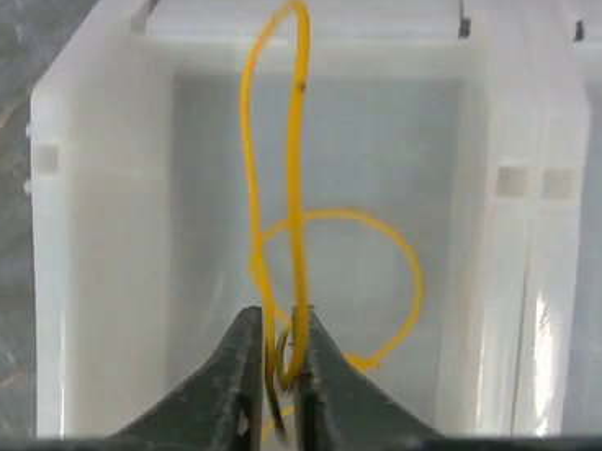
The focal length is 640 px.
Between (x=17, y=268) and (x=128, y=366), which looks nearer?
(x=128, y=366)

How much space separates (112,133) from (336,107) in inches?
3.10

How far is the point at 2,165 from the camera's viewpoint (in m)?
0.242

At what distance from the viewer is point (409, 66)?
20.0 centimetres

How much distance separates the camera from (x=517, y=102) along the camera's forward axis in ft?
0.468

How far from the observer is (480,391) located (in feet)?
0.488

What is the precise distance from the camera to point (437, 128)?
0.218m

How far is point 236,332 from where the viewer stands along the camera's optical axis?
0.127 m

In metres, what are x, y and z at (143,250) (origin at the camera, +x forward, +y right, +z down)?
(0.205, -0.051, 0.008)

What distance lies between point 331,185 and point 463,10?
74 millimetres

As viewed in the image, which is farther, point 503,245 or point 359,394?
point 503,245

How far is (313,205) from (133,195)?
0.208 ft

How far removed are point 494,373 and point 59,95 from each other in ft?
0.408

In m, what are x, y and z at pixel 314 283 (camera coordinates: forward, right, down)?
(0.229, 0.005, 0.021)

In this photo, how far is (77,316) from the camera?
16.5 cm

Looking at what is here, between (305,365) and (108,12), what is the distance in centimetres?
12.7

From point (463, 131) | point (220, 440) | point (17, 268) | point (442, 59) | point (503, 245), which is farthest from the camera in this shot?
point (17, 268)

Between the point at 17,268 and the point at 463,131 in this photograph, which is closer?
the point at 463,131

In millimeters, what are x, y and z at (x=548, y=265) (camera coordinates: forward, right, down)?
(143, 55, 9)

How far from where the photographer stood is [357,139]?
22.2 centimetres

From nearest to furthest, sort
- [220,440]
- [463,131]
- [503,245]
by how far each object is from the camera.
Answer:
[220,440]
[503,245]
[463,131]

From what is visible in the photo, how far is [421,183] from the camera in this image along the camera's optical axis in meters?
0.221

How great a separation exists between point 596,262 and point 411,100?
0.270 ft
